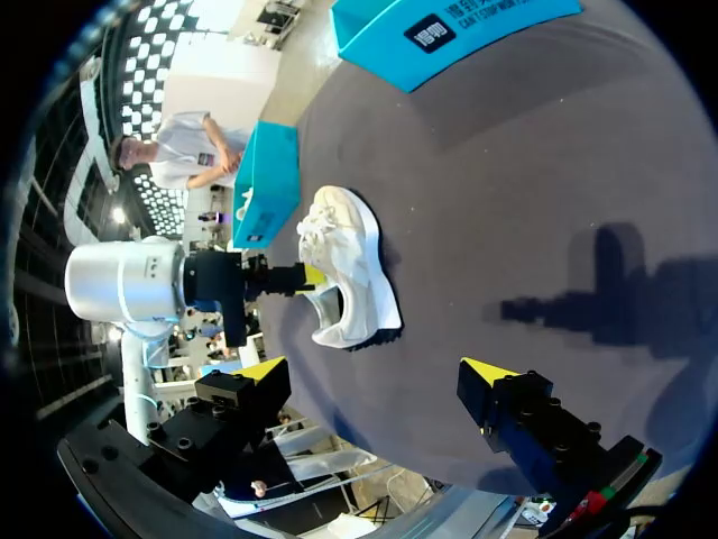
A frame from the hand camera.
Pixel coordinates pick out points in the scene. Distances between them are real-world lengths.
The spot at pixel (361, 249) and the spot at pixel (241, 336) are 20.0 centimetres apart.
The spot at pixel (283, 119) and the spot at pixel (574, 307) are 446.0 centimetres apart.
The spot at pixel (543, 359) and the spot at pixel (567, 258) are 10.8 centimetres apart.
Of the pair the spot at pixel (361, 249) and the spot at pixel (567, 258), the one farther out is the spot at pixel (361, 249).
For the spot at pixel (574, 307) versus the spot at pixel (403, 437), closer to the camera is the spot at pixel (574, 307).
